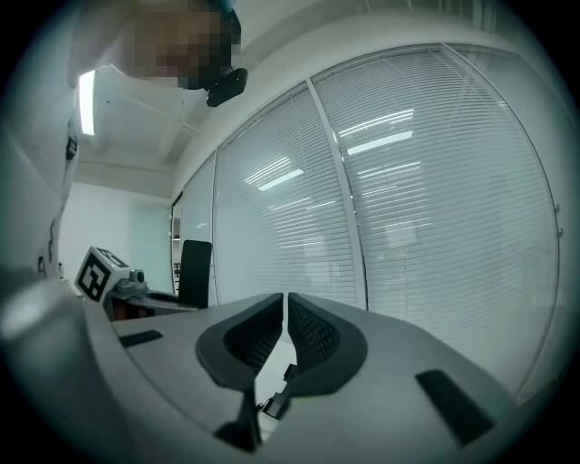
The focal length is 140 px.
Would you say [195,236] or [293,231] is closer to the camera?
[293,231]

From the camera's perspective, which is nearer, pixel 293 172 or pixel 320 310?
pixel 320 310

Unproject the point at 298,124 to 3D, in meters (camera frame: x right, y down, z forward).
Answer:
(0.050, -0.627, 0.701)

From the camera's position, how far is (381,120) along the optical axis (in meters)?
0.45

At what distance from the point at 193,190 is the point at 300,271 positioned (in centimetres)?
170.4

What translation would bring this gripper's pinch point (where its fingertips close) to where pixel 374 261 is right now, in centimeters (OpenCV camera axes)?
(32.5, 6.8, 35.6)

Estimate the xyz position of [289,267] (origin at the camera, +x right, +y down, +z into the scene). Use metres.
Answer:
(-0.004, 0.193, 0.670)

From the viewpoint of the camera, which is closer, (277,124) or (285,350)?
(285,350)

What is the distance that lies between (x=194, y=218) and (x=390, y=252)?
1752 millimetres

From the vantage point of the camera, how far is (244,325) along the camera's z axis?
63mm

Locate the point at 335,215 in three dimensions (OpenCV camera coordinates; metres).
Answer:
(0.194, -0.060, 0.564)

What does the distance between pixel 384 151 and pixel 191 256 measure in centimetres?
69.9

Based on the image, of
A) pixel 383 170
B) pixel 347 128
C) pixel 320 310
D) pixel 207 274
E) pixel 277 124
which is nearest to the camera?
pixel 320 310

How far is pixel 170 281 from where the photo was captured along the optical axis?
2.09 meters

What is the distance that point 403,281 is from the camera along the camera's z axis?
39.6 cm

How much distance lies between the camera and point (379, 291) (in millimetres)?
439

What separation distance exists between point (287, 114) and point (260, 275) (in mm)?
1047

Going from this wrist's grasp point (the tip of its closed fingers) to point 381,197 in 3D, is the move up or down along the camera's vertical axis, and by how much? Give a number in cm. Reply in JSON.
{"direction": "up", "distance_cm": 17.7}

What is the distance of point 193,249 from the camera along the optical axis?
0.17 meters

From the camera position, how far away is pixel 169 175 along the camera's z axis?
2298 millimetres

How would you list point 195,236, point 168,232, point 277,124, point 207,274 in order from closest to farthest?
point 207,274
point 277,124
point 195,236
point 168,232

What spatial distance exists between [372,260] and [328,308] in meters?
0.49

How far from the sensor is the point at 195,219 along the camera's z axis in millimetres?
1360

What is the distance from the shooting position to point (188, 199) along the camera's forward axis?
1.58 m

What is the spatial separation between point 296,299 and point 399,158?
63.5 centimetres

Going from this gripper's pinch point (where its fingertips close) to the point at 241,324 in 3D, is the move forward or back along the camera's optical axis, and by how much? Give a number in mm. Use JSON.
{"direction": "back", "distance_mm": 45}

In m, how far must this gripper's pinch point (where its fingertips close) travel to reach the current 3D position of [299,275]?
0.56
